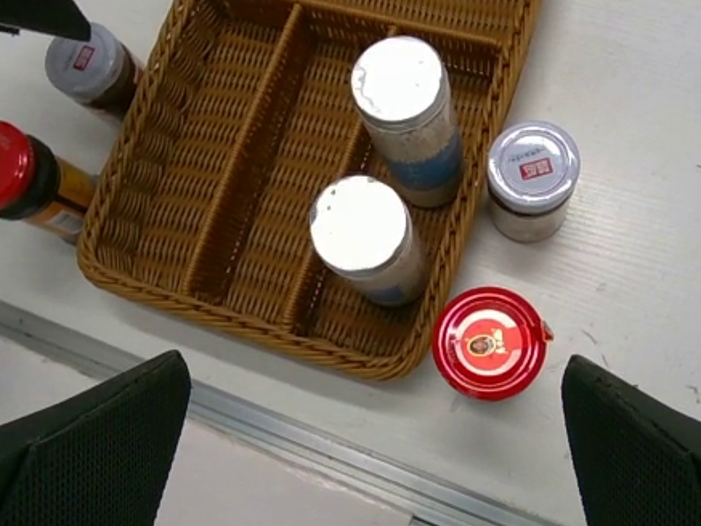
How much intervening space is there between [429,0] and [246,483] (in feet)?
1.432

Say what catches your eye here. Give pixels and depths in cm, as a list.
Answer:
- tray (273, 97): 52.8 cm

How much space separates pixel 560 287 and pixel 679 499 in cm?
41.9

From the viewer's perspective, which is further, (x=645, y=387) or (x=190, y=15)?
(x=190, y=15)

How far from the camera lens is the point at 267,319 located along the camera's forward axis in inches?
20.68

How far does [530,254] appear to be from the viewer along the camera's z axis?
0.494m

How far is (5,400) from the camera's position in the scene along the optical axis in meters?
0.569

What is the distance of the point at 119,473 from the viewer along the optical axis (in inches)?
4.58

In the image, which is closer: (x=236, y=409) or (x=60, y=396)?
(x=236, y=409)

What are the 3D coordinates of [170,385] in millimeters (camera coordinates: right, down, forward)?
(-40, 28, 143)

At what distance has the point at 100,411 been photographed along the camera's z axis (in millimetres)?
110

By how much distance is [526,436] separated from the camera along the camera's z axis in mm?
465

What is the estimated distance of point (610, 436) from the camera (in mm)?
110

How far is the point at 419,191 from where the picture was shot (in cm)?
47.3

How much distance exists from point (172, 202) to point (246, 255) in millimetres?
86

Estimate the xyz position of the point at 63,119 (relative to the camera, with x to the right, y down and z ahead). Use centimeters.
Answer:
(-27.1, -13.5, 62.2)

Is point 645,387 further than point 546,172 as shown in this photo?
Yes

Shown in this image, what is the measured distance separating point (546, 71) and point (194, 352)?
37.9cm
